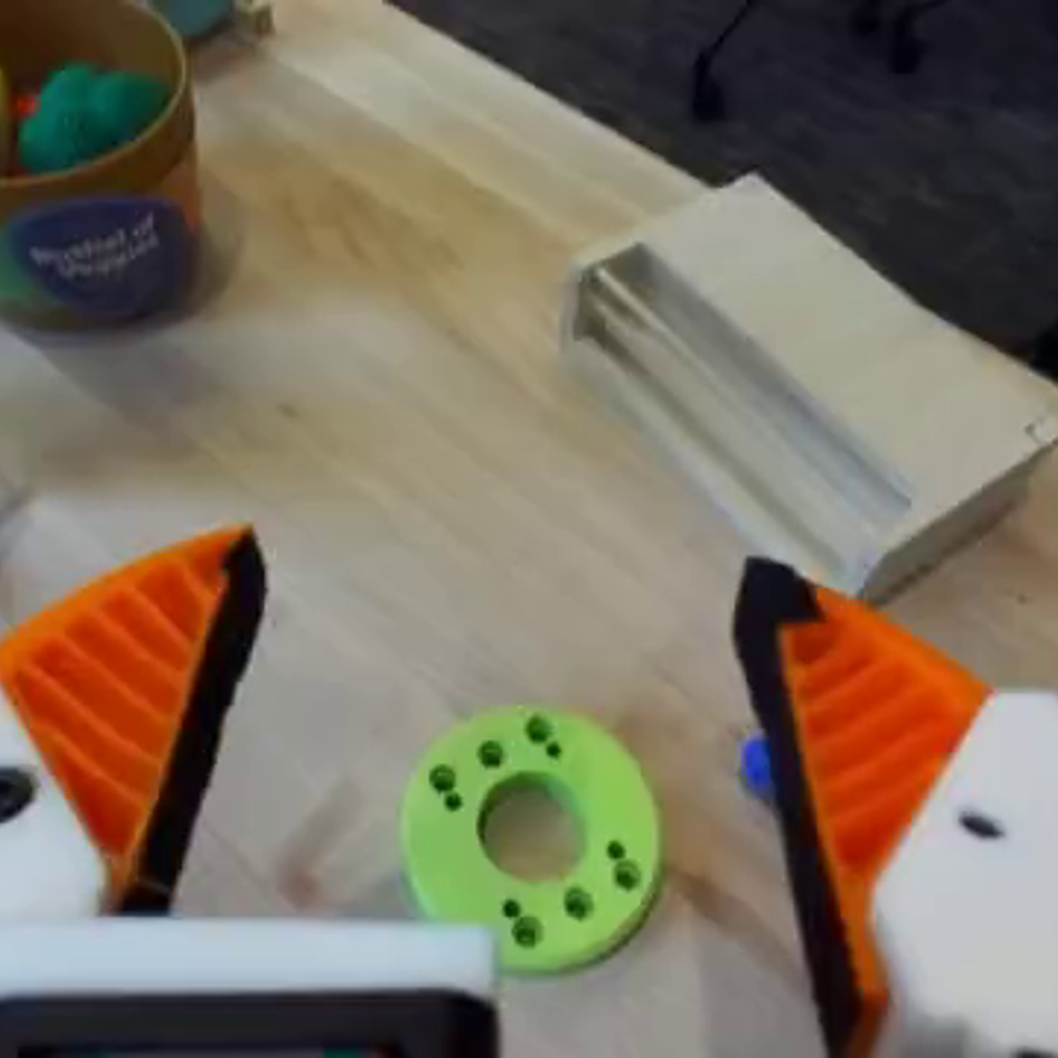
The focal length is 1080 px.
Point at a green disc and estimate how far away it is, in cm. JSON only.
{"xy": [565, 921], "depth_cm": 34.4}
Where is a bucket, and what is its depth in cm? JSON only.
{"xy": [63, 245], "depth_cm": 44.0}
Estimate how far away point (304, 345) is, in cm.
50.0
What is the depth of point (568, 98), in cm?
202.8
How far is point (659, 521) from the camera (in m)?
0.454
